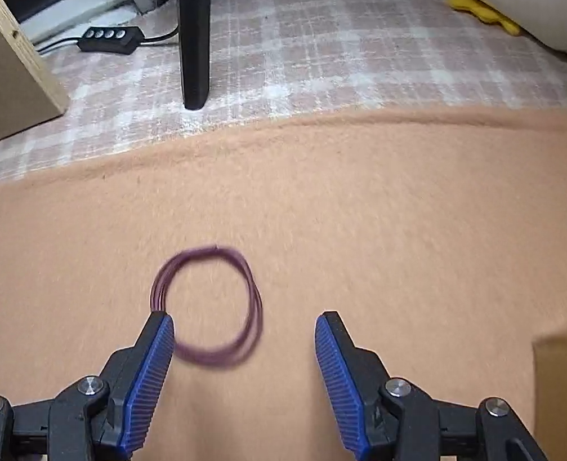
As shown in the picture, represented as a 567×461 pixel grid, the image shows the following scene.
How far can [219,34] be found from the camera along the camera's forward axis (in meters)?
0.211

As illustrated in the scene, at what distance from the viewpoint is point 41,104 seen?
202 mm

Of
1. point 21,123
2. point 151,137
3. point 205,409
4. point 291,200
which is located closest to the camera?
point 205,409

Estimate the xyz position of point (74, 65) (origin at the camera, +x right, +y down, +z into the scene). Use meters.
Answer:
(-0.178, -0.146, 0.237)

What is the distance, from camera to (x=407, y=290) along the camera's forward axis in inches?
5.33

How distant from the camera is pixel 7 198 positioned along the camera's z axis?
0.194 meters

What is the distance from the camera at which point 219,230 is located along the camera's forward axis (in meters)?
0.157

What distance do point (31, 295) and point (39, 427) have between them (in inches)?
5.53

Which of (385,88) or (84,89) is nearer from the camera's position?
(385,88)

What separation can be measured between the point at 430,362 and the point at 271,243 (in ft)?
0.278

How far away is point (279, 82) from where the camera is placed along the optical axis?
18.6 cm

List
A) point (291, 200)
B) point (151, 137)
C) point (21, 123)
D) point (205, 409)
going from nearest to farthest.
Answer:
1. point (205, 409)
2. point (291, 200)
3. point (151, 137)
4. point (21, 123)

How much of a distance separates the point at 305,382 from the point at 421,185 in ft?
0.323

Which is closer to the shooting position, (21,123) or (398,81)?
(398,81)

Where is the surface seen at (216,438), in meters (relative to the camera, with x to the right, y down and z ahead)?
(-0.026, 0.088, 0.126)

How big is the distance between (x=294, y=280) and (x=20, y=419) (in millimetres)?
113

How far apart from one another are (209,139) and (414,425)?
0.522ft

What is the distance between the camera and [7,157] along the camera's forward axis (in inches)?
8.45

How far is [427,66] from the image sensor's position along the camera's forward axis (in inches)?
6.90

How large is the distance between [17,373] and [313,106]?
23.0 centimetres

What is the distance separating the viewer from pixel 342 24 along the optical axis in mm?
197

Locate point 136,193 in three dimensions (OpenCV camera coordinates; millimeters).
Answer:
(-78, -20, 173)

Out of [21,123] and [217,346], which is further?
[21,123]
